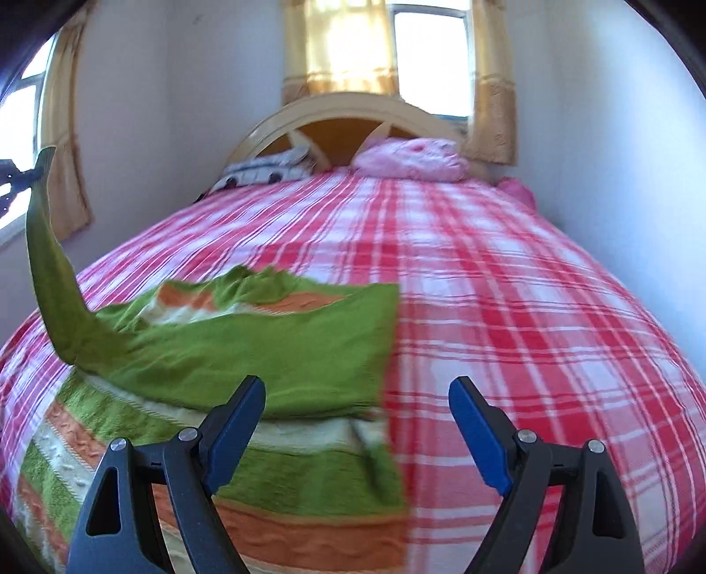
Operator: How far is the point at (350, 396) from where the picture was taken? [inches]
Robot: 6.9
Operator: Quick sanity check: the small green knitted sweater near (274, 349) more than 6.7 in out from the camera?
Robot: yes
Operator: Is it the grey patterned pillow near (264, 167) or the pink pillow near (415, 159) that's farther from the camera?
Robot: grey patterned pillow
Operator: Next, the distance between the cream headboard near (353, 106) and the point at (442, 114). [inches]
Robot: 23.1
